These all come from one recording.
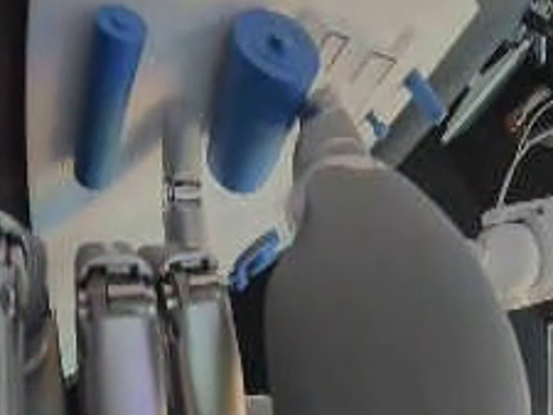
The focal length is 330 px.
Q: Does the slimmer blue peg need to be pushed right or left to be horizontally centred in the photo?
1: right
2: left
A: 1
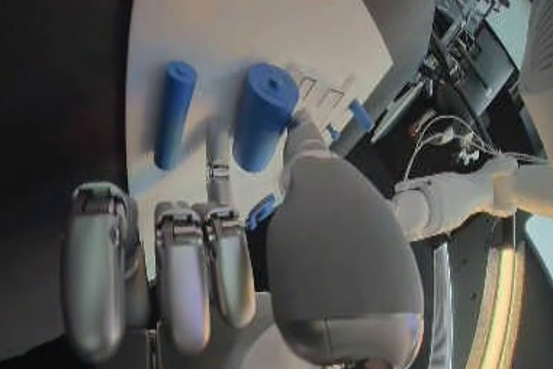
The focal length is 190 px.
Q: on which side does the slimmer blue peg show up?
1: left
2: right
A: 1
